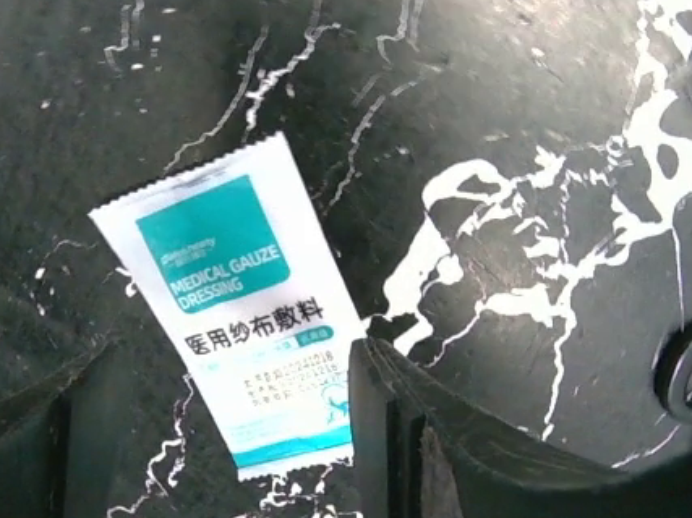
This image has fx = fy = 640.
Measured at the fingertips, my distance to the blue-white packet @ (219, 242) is 0.04 metres.
